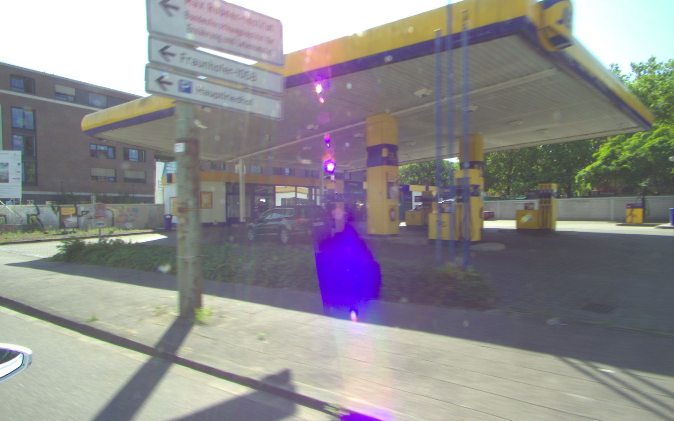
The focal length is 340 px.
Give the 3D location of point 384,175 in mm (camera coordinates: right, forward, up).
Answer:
(1782, 12958, 1495)

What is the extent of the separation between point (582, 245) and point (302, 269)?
9892 millimetres

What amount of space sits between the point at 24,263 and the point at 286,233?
8.26 metres

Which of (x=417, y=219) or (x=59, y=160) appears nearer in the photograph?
(x=417, y=219)

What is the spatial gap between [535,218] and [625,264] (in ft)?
25.0

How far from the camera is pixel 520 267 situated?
786cm

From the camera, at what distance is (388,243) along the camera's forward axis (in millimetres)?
12380

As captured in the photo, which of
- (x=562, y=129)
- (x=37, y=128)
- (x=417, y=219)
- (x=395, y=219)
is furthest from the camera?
(x=37, y=128)

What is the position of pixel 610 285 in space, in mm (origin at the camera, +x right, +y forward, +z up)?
(4961, 6247, -1197)

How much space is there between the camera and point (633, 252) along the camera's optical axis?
32.8ft

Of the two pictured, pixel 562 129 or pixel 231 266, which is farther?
pixel 562 129

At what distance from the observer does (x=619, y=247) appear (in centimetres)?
1088

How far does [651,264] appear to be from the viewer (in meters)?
8.11

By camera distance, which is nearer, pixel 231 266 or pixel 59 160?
pixel 231 266

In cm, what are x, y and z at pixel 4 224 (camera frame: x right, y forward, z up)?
(-2157, 2235, -44)

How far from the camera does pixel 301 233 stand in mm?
12616

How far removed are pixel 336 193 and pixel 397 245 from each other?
453 cm

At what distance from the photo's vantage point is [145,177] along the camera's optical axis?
162 feet

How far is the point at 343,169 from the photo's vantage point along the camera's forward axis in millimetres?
30868

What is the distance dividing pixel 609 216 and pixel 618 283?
30.6m

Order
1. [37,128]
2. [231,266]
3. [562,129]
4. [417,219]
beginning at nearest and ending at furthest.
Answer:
[231,266]
[562,129]
[417,219]
[37,128]

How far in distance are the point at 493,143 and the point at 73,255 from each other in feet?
66.0

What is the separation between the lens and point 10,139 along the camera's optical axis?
1496 inches
